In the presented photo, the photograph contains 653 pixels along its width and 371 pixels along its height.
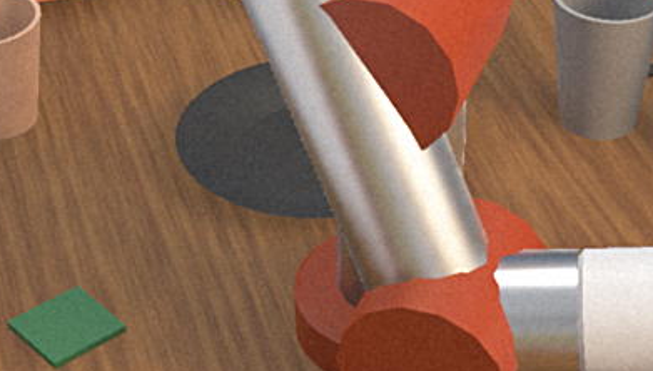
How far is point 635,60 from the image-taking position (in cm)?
109.1

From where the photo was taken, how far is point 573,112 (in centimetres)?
112.7

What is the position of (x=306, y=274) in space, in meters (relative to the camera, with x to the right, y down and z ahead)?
(-0.011, 0.051, 0.969)

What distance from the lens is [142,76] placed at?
1.202 metres

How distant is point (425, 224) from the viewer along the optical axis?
84.8cm

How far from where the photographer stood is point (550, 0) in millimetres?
1280

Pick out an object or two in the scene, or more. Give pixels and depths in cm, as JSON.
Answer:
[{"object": "tile", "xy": [67, 326], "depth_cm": 98.3}]

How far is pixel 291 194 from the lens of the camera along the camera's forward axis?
3.544ft

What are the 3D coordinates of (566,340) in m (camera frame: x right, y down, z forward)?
(0.121, 0.078, 0.852)

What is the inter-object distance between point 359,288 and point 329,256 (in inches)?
2.10

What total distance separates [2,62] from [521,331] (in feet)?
1.369

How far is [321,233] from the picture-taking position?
3.466 feet

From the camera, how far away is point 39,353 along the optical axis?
3.182ft
